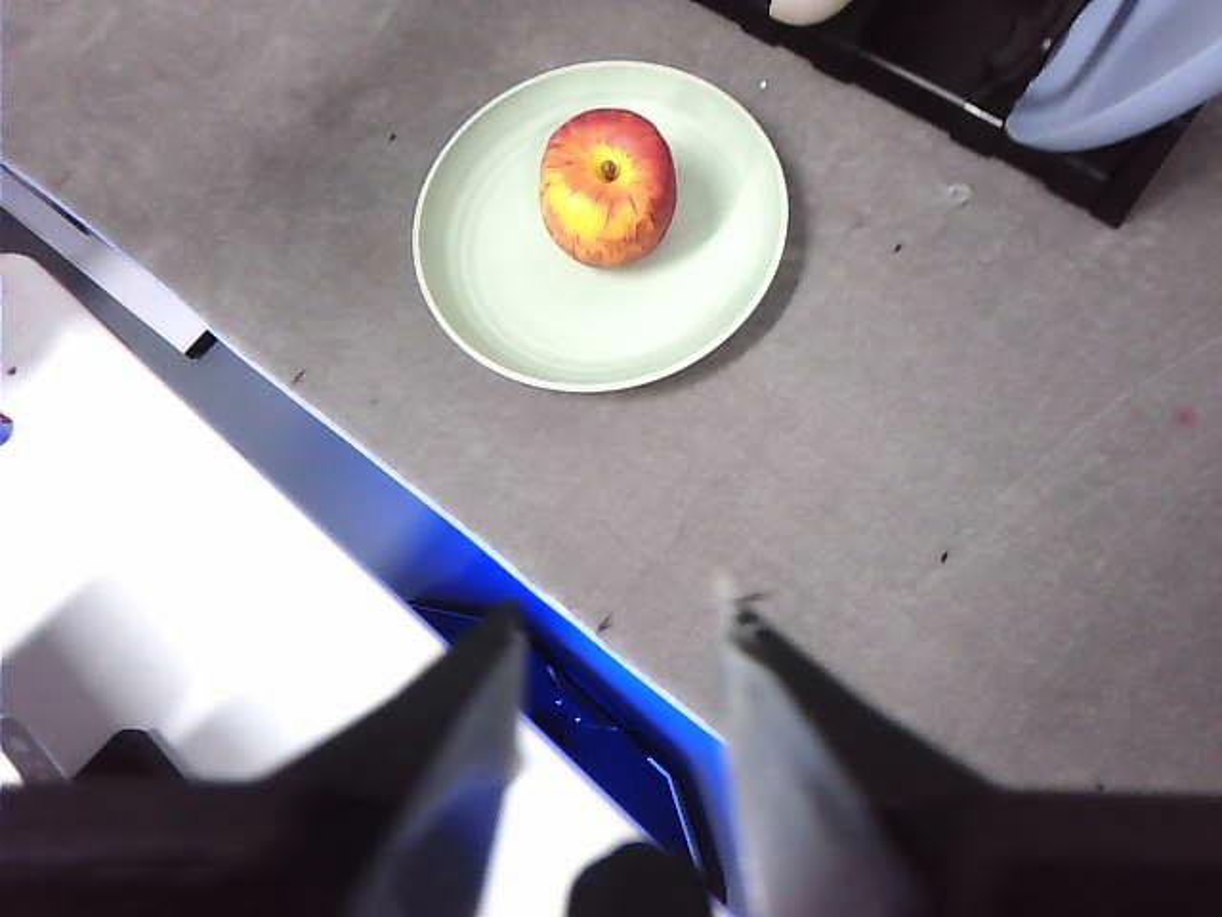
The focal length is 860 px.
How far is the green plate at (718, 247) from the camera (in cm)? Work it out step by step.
True size ≈ 19.8 cm
Edge pixels: (413, 227), (787, 227)
Size in pixels = 787 − 413 = 374 px
Depth = focal length × true size ÷ size in pixels = 860 × 19.8 ÷ 374 = 45.5 cm
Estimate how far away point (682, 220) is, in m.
0.471
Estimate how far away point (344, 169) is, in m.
0.512
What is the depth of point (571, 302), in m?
0.460
